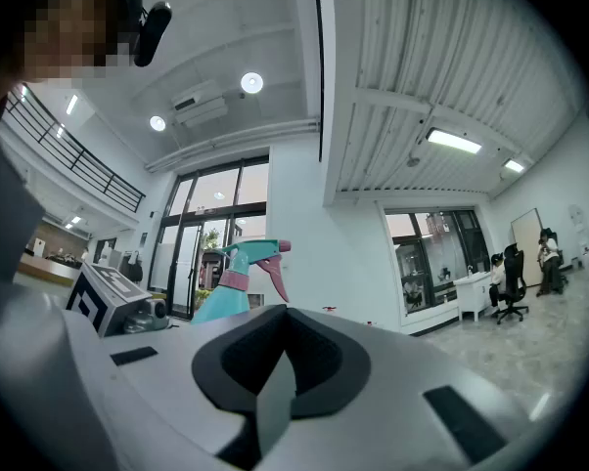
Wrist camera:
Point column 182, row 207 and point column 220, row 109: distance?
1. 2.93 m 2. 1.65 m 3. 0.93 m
1. 2.93 m

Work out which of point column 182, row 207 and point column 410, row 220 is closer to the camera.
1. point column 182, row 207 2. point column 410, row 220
2. point column 410, row 220

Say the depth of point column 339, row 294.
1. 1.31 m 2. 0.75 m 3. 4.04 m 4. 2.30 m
4. 2.30 m

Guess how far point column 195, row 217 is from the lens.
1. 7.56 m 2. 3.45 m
2. 3.45 m

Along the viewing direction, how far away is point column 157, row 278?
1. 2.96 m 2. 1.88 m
1. 2.96 m

